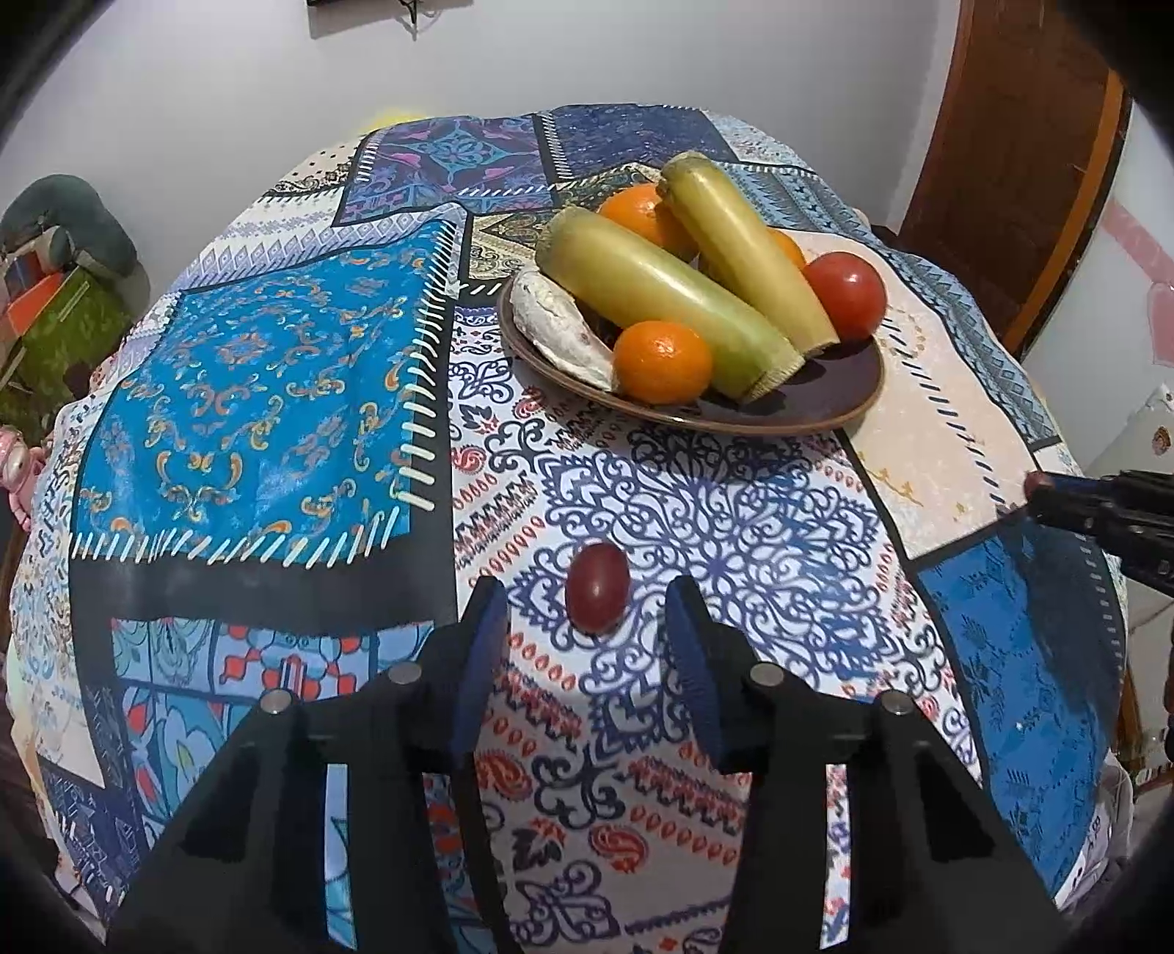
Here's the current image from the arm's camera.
How wide does the small dark red oval grape at x=596, y=577 measure? Use a full sentence.
The estimated width of the small dark red oval grape at x=596, y=577 is 0.019 m.
Determine the physical width of the small orange mandarin at x=662, y=359. Use a full sentence.
For the small orange mandarin at x=662, y=359, the width is 0.033 m.
What is the true length of the small dark red oval grape at x=596, y=577, not its size in pixels? Use a full sentence.
The real-world length of the small dark red oval grape at x=596, y=577 comes to approximately 0.028 m.
From this vantage point, how far off is the small dark red oval grape at x=596, y=577? Use a full sentence.
The small dark red oval grape at x=596, y=577 lies at roughly 0.132 m from the camera.
